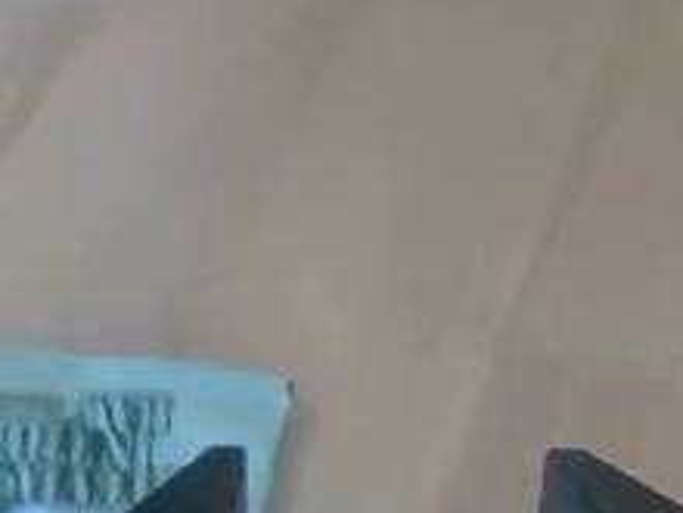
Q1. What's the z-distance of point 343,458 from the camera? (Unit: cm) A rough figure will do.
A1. Looks like 15 cm.

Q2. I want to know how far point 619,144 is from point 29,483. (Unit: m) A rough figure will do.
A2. About 0.11 m.

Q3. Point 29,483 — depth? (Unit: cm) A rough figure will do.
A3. Point 29,483 sits about 15 cm away.

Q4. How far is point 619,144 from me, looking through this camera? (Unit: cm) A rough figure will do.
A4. Roughly 18 cm from the viewpoint.

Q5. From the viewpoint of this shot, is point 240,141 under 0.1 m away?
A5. no

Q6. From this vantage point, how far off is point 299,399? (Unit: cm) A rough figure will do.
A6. Depth: 15 cm.

